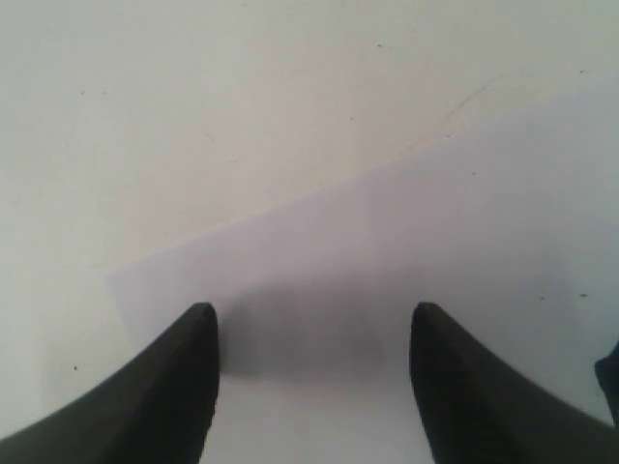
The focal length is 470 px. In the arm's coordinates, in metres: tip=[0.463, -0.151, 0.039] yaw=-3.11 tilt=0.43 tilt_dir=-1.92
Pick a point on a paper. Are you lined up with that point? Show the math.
Paper: at (387, 251)
Where the gripper would land: (306, 327)
Offset right in the picture ≈ 0.024 m
Offset up in the picture ≈ 0.021 m
Picture right, in the arm's axes = (cos(yaw), sin(yaw)) = (cos(-3.11), sin(-3.11)) = (-1.000, -0.032)
Picture up, in the arm's axes = (-sin(yaw), cos(yaw)) = (0.032, -1.000)
Move = offset right · picture right + offset up · picture up = 0.024 · (-1.000, -0.032) + 0.021 · (0.032, -1.000) = (-0.023, -0.022) m
Goal = tip + move = (0.463, -0.151) + (-0.023, -0.022) = (0.440, -0.173) m
Distance to move = √((-0.023)² + (-0.022)²) = 0.032 m
Lined up (within 0.02 m)? 0.032 ≥ 0.02, so no
